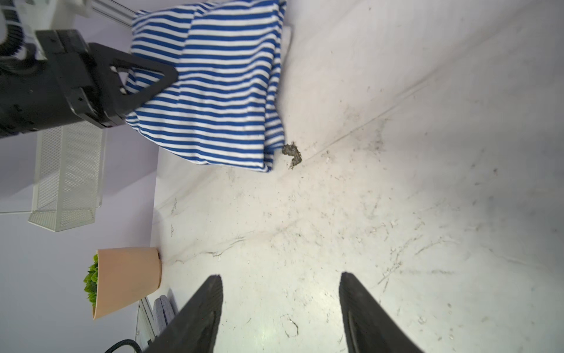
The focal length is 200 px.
Teleop check: in the wrist view, should I jog up or down to line up with the striped cloth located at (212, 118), and how far, in cm? Spell it out.
Answer:
up three centimetres
Please say if the striped cloth is on the left or right of the tool.
Answer:
left
How far ahead of your fingertips is the striped cloth, counting only the way the gripper faces, in cm? Spell it out.
Answer:
eighteen centimetres
